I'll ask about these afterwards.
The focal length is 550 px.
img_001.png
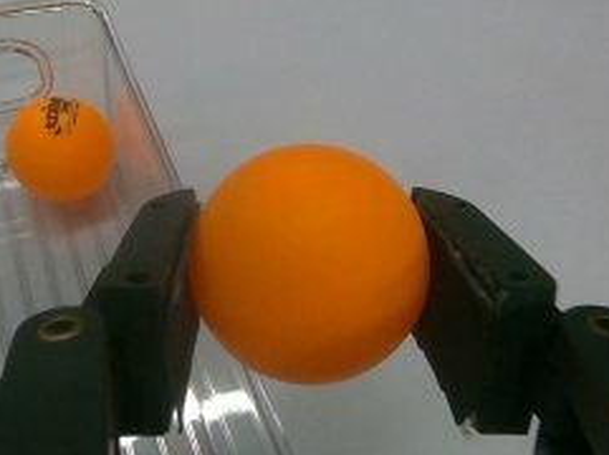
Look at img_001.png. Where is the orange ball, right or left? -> left
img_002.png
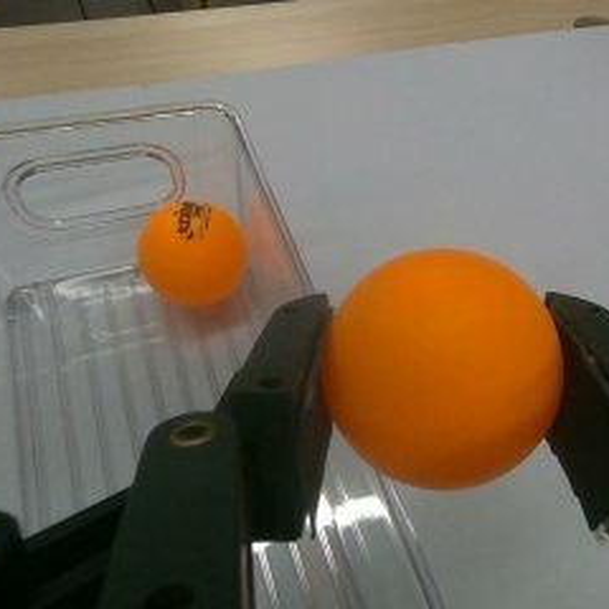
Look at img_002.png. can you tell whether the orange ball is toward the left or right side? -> left
